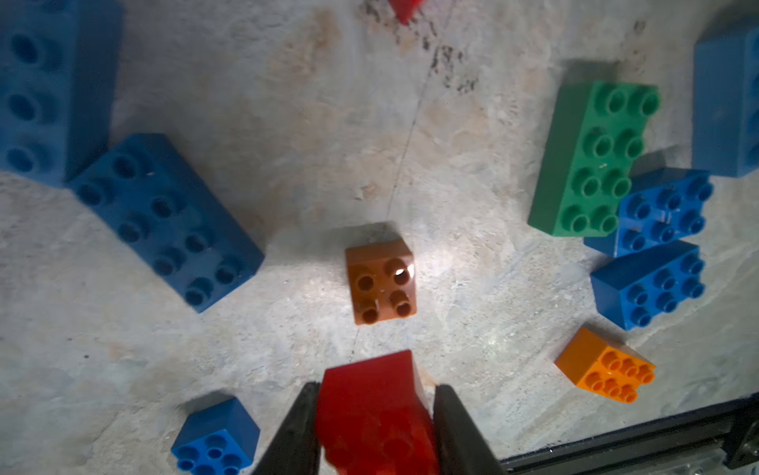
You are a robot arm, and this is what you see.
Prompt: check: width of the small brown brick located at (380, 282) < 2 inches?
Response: Yes

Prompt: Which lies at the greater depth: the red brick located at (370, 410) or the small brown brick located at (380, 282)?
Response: The small brown brick

